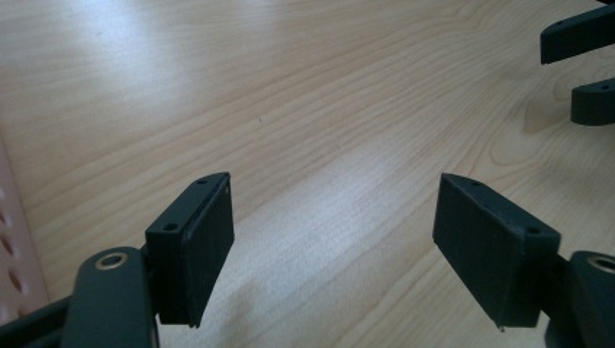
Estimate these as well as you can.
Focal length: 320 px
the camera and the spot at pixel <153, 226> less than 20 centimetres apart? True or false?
True
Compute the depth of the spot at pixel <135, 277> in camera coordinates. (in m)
0.061 metres
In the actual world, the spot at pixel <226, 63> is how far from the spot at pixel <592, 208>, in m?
0.236 metres
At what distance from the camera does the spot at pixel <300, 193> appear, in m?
0.156 metres
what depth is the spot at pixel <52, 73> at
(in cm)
20.0 centimetres
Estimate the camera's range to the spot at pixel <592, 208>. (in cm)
16.6 centimetres
